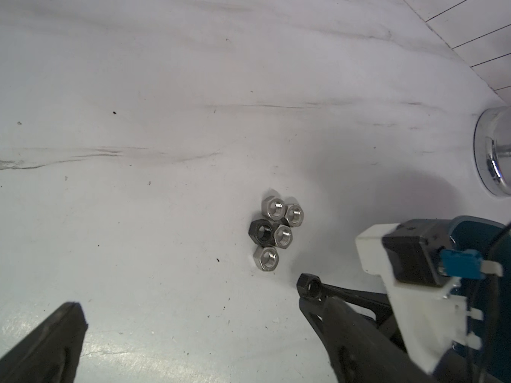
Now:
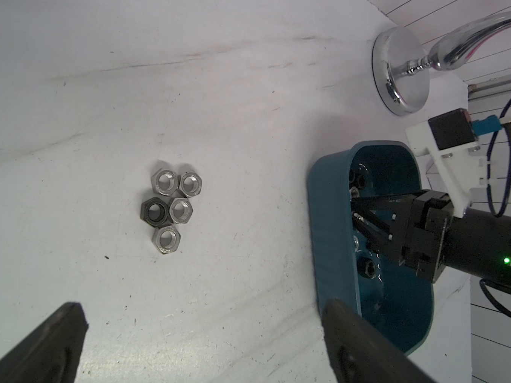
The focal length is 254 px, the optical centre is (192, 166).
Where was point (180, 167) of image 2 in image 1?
[287, 198]
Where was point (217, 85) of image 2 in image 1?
[328, 132]
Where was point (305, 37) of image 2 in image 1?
[411, 102]
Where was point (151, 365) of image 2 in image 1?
[234, 366]
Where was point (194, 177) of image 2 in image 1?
[297, 210]
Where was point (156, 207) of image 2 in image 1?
[263, 228]
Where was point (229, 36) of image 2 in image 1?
[344, 91]
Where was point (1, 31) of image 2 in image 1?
[181, 64]
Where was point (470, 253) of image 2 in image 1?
moved
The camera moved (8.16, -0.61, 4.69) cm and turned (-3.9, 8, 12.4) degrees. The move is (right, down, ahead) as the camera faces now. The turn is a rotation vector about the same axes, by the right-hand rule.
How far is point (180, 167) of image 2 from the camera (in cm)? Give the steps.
Same point in image 1: (287, 198)
Lens distortion: small
Without the rotation = (287, 198) rotated by (3.9, -8, -12.4) degrees = (251, 163)
Disparity in x = 251 - 180 = 71 px
Pixels from centre = 251 - 192 = 59 px
Depth = (focal length * move right - pixels from centre * move ahead) / disparity = (254 * 8.16 - 59 * 4.69) / 71 = (2072.64 - 276.71) / 71 = 1795.93 / 71 = 25.3 cm
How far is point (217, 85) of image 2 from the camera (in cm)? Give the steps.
Same point in image 1: (328, 132)
Lens distortion: small
Without the rotation = (328, 132) rotated by (3.9, -8, -12.4) degrees = (276, 93)
Disparity in x = 276 - 217 = 59 px
Pixels from centre = 276 - 192 = 84 px
Depth = (focal length * move right - pixels from centre * move ahead) / disparity = (254 * 8.16 - 84 * 4.69) / 59 = (2072.64 - 393.96) / 59 = 1678.68 / 59 = 28.5 cm
